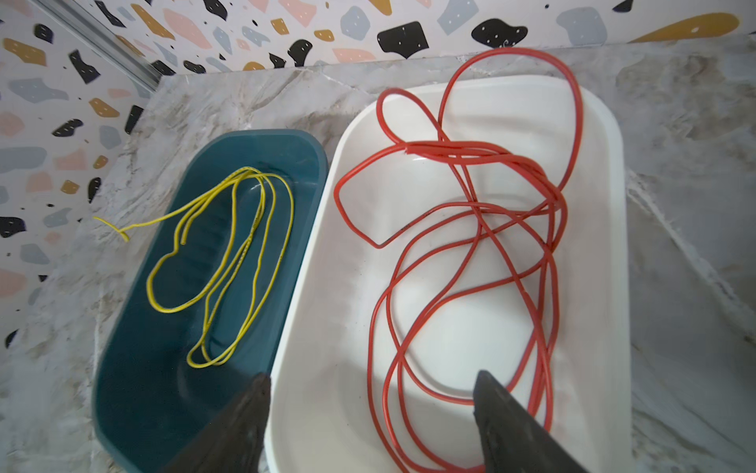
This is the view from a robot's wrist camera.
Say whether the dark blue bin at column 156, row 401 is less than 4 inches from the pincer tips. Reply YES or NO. NO.
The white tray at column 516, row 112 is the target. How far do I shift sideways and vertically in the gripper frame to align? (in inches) The gripper should go 3.8 inches right and 3.0 inches up.
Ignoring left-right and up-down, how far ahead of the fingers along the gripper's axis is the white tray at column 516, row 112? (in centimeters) It's 12.4 centimeters.
